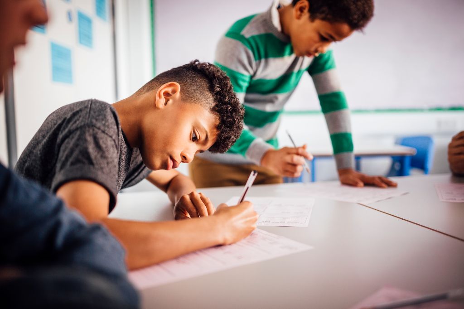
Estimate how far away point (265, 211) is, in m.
0.94
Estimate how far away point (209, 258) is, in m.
0.58
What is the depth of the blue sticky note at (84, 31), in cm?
209.0
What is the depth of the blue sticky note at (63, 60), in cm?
178.7
